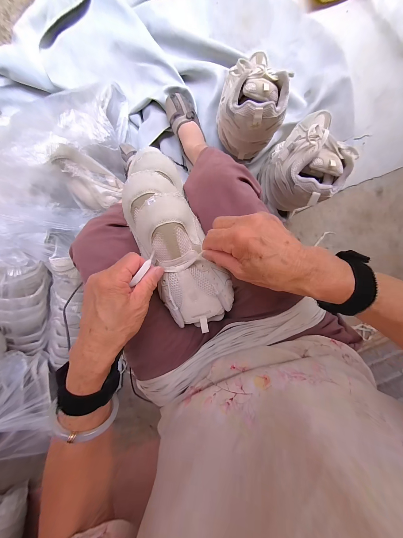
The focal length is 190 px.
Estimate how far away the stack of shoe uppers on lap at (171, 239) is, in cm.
26.3
